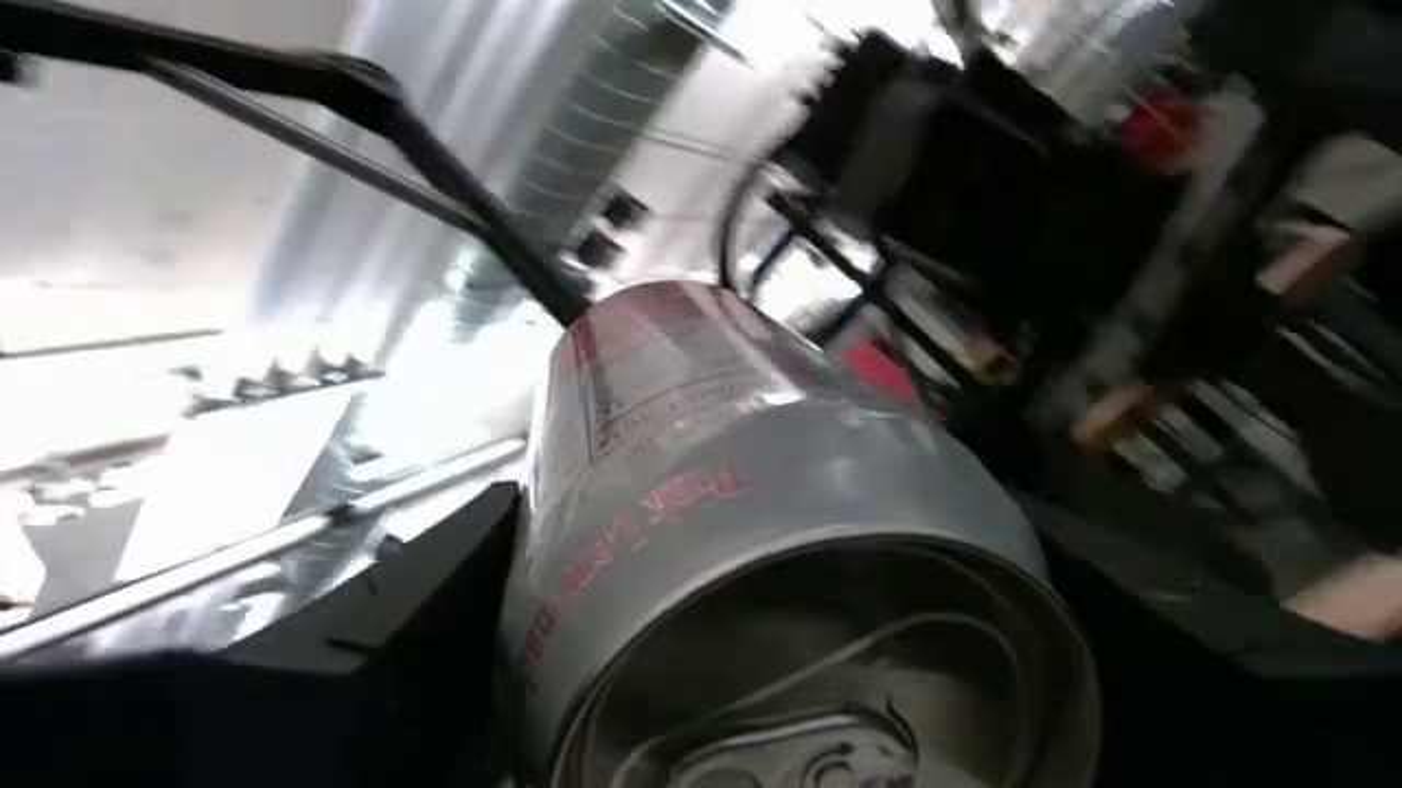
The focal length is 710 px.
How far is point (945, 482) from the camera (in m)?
0.072
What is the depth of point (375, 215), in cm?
90.7
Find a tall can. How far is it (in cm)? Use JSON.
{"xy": [785, 620], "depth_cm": 7.1}
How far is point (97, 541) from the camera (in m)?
1.032
